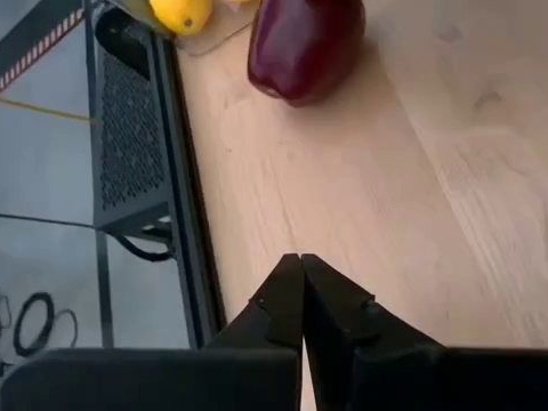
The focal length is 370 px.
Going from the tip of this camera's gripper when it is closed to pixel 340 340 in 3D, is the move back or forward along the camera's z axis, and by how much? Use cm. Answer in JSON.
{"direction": "back", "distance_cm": 4.1}

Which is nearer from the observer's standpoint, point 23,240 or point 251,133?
point 251,133

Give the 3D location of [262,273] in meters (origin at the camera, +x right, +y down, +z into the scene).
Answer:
(-0.008, 0.046, 0.249)

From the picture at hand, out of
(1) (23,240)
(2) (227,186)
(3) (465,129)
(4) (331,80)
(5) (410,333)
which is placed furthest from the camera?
(1) (23,240)

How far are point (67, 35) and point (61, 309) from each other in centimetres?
160.3

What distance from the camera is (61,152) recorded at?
1941 millimetres

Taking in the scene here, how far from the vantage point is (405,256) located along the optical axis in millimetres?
209

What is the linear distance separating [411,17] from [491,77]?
0.069 metres

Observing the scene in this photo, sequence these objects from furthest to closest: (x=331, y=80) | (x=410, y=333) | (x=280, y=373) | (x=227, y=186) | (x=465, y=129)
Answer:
1. (x=227, y=186)
2. (x=331, y=80)
3. (x=465, y=129)
4. (x=410, y=333)
5. (x=280, y=373)

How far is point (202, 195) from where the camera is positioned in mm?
290

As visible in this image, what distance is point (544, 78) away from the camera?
19.7 centimetres

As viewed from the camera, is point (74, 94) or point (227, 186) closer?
point (227, 186)

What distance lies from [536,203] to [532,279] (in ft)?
0.124

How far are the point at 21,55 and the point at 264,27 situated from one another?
2.930 m

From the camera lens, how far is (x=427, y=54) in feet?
0.761

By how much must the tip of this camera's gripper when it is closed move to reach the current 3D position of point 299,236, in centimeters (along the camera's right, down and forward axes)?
(0.8, 0.0, 13.4)

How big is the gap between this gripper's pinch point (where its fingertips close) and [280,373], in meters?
0.076

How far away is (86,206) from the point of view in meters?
1.726

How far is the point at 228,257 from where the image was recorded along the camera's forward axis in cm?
26.5

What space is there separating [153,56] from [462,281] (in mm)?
308

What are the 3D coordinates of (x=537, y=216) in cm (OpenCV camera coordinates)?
(13.1, 0.5, 18.3)

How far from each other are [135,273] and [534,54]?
4.911ft

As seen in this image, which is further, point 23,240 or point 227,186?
point 23,240

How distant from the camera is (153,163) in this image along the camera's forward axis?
737 mm

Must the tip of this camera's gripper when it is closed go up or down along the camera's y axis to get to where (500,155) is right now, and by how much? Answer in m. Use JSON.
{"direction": "up", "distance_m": 0.047}

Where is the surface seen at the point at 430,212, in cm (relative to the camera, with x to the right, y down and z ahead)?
(8.8, 0.4, 20.8)

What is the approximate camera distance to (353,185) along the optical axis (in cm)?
23.4
